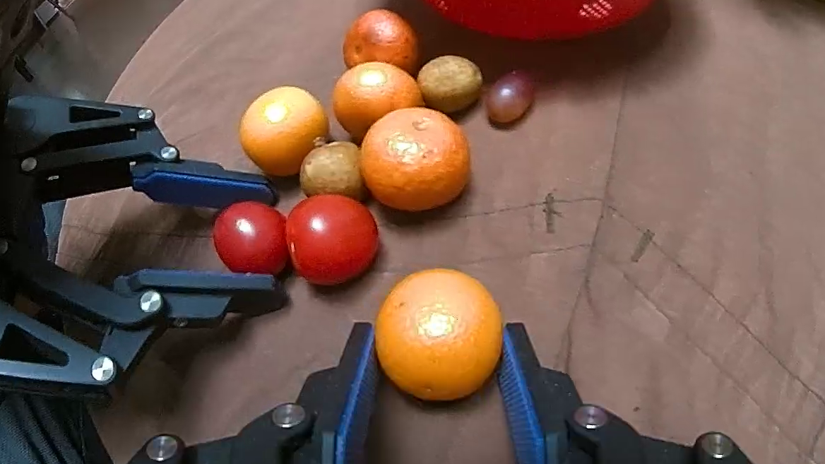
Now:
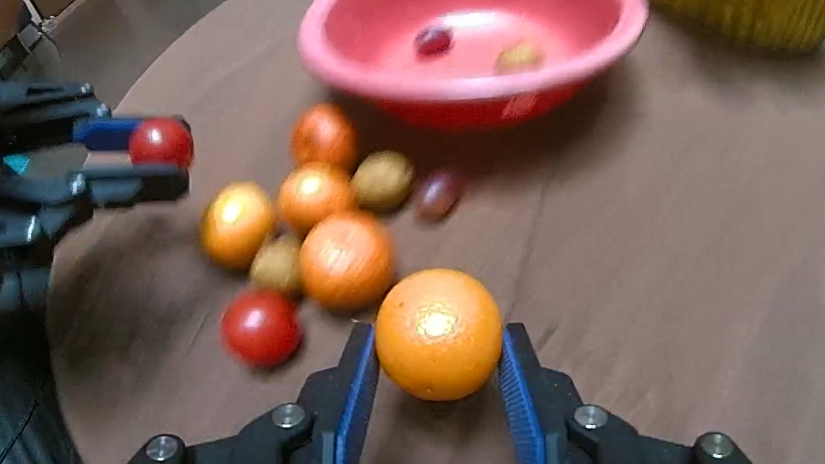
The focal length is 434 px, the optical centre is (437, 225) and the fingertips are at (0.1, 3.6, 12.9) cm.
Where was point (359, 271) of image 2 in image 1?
[434, 163]
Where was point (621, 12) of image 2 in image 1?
out of view
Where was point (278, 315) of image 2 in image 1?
[343, 220]
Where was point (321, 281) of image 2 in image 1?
[390, 176]
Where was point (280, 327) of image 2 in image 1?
[347, 234]
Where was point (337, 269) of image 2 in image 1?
[407, 162]
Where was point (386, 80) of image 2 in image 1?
out of view
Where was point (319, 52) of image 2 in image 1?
out of view
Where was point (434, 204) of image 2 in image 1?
[509, 104]
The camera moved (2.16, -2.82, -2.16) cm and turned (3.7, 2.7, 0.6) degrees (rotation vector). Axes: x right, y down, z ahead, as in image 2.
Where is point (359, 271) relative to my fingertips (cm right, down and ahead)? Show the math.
In image 1: (434, 163)
Lens distortion: small
Corrected for the turn = (434, 163) rotated by (-3.7, -2.7, -0.6) degrees = (413, 191)
Disparity in y = 191 − 271 = -80 px
Pixels from centre = 191 − 225 = -34 px
Depth = (focal length × move down − pixels from centre × move ahead) / disparity = (434 × (-2.82) − (-34) × (-2.16)) / (-80) = (-1223.88 − 73.44) / (-80) = -1297.32 / (-80) = 16.2 cm
Right of the camera = (x − centre x) × depth / focal length = (359 − 437) × 16.2 / 434 = -2.9 cm
Down from the camera = (y − centre y) × depth / focal length = (271 − 225) × 16.2 / 434 = 1.7 cm
From the fingertips = (right, down, depth) − fingertips = (-2.9, 1.7, 16.2) − (0.1, 3.6, 12.9) = (-3.0, -1.9, 3.3) cm
Would closing now pinch that exact spot? no
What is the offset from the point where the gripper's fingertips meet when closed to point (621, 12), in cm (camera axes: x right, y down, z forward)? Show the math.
In image 1: out of view, so can't triangulate
Estimated depth ≈ 19.3 cm
Right of the camera ≈ 9.7 cm
Down from the camera ≈ -11.2 cm
From the fingertips = (right, down, depth) − fingertips = (9.7, -11.2, 19.3) − (0.1, 3.6, 12.9) = (9.6, -14.8, 6.4) cm
Would closing now pinch that exact spot? no
